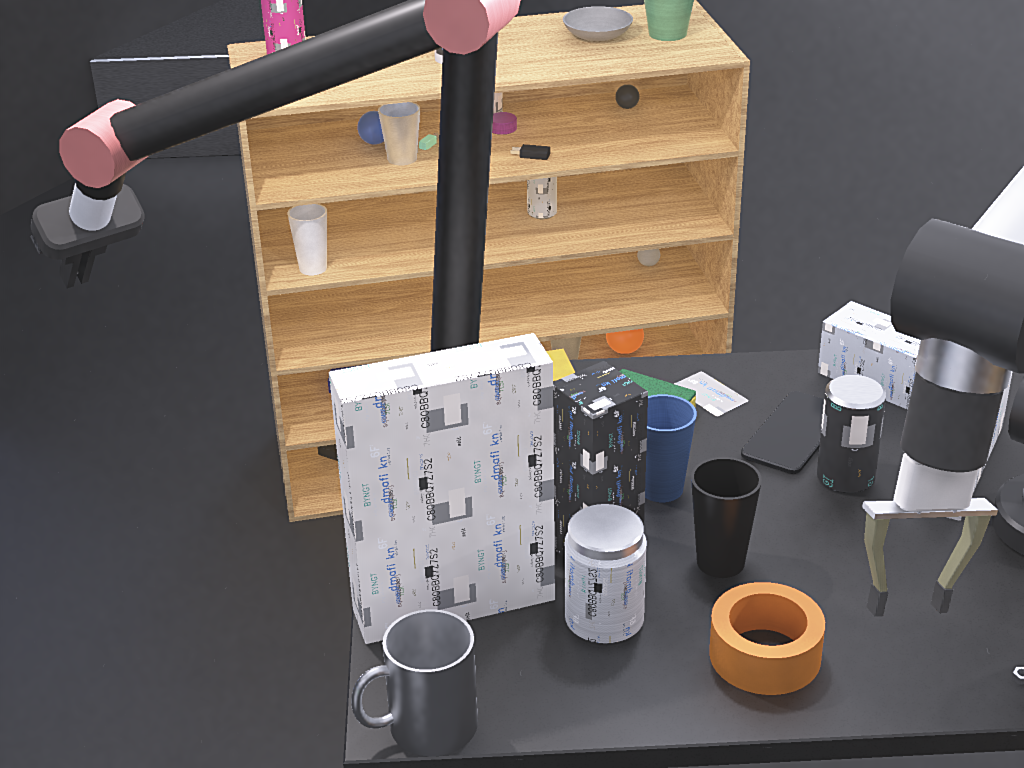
Q1. How far from the camera would you say the box at (598, 444) is?
A1. Roughly 5 feet.

Q2. what is distance between pixel (671, 329) and the cup at (668, 446)
A2. It comes to 5 feet.

Q3. Tell me if pixel (740, 647) is farther away than pixel (661, 495). Answer yes or no.
A3. no

Q4. If you measured straight from the box at (598, 444) to pixel (107, 140) with a ruler, what would you get?
A4. Straight line: 2 feet.

Q5. How far away from the viewer does pixel (887, 215) sit?
A5. Somewhere near 13 feet.

Q6. Given 10 feet, is the cup at (668, 446) nearer the camera than that? Answer yes or no.
A6. yes

Q7. How far is pixel (661, 495) located from pixel (173, 140)?
A7. I get 2 feet.

